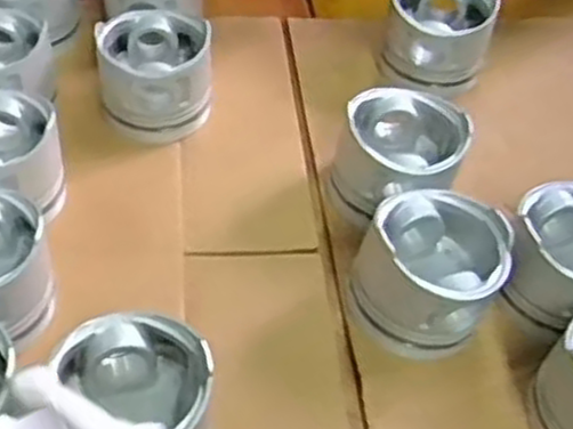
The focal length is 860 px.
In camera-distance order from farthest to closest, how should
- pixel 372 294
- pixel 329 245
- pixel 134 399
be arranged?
pixel 329 245 > pixel 372 294 > pixel 134 399

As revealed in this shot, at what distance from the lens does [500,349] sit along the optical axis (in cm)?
68.6

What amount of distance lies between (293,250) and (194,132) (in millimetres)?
162

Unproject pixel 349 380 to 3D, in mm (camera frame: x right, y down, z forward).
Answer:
(45, 119, 638)

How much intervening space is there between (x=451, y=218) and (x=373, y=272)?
0.077 m

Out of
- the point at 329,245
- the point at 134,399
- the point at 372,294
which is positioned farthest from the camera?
the point at 329,245

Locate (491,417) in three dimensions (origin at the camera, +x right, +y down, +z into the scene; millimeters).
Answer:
(149, 147, 657)

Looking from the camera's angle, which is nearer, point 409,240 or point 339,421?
point 339,421

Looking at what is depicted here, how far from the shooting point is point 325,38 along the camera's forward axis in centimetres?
91.8

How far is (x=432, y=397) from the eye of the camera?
0.650 meters

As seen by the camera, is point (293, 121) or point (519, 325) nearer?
point (519, 325)

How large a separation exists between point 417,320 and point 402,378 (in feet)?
0.148

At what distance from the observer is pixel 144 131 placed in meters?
0.793

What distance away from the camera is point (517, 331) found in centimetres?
69.8

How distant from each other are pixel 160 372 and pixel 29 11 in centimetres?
38.3

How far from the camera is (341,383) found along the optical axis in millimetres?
635

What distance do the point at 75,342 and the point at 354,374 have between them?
0.677ft

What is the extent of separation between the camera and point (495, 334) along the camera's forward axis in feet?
2.268

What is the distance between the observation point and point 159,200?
75.0 cm

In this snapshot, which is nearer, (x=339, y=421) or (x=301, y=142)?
(x=339, y=421)

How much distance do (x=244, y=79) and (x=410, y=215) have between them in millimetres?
256

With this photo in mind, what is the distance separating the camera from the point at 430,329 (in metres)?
0.638

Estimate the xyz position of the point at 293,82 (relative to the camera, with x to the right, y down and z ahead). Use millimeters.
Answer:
(7, -132, 856)
